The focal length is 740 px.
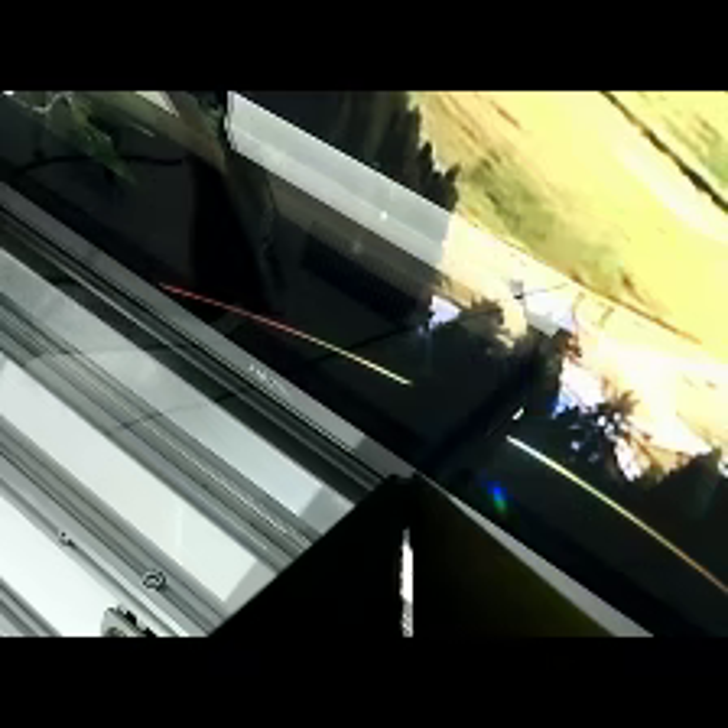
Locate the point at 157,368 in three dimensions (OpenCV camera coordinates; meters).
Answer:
(-0.061, -0.014, 0.287)

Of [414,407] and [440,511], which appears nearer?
[440,511]

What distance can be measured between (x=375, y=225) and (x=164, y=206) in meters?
0.08

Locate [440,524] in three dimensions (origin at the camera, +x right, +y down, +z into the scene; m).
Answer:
(0.023, 0.022, 0.137)

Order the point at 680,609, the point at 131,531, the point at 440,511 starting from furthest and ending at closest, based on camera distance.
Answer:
the point at 131,531, the point at 680,609, the point at 440,511

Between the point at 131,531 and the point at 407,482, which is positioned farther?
the point at 131,531

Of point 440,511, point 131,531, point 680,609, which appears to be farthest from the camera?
point 131,531

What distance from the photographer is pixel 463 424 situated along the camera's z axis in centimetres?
24.1

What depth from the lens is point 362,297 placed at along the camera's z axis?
244 millimetres

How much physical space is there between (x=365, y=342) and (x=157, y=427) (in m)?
0.10

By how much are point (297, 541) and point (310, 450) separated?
0.128 ft

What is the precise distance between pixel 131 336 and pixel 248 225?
0.07 meters

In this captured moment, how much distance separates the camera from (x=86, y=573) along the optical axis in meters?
0.35

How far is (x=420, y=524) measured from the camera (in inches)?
5.53

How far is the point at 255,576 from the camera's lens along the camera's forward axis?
29.8 cm

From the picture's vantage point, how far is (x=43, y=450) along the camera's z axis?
1.120 feet

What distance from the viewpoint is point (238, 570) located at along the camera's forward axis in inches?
11.89

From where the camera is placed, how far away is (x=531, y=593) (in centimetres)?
11.0

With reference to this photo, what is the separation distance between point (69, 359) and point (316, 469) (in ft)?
0.40

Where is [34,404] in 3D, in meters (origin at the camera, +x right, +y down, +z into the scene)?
(-0.126, 0.000, 0.334)

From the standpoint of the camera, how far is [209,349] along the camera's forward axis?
0.27 metres
